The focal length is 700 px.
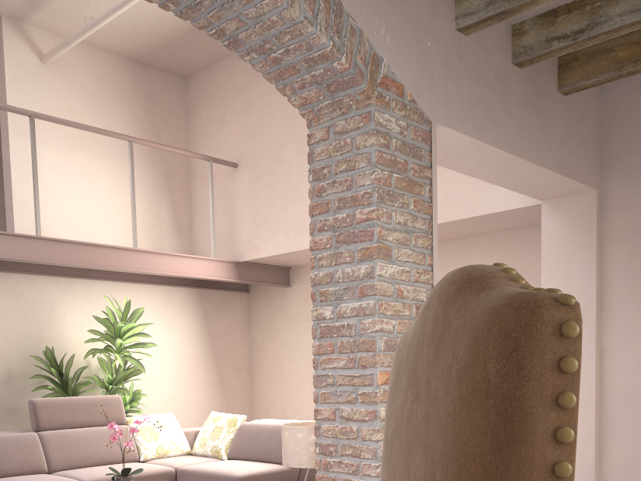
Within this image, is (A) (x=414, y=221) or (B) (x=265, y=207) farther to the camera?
(B) (x=265, y=207)

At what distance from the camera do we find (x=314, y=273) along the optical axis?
10.9 ft

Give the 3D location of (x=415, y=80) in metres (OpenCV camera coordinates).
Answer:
(0.42, -0.68, 3.42)

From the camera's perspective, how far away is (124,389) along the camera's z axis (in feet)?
20.0

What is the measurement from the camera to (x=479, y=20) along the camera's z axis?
362cm

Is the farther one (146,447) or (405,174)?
(146,447)

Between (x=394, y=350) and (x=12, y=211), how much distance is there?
4749mm

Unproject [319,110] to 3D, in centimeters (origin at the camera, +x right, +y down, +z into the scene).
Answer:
(0, -55, 336)

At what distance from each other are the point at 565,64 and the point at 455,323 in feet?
13.2

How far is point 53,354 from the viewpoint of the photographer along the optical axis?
6194mm

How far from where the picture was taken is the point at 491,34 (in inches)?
156

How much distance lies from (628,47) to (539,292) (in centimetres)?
395

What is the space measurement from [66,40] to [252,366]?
3625 millimetres

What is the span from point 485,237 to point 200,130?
134 inches

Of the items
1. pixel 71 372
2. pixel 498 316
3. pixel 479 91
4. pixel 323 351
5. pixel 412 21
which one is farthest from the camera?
pixel 71 372

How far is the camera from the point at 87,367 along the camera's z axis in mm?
6699

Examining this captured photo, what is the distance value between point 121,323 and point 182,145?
2439 mm

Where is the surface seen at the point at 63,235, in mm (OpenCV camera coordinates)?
(-2412, -35, 6903)

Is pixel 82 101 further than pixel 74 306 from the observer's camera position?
Yes

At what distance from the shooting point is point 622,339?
4.56 metres

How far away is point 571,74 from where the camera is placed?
4.42 metres

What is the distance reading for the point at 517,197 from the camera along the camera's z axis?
526 cm

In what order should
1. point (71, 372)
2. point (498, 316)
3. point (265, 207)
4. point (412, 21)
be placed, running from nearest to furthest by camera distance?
point (498, 316)
point (412, 21)
point (71, 372)
point (265, 207)
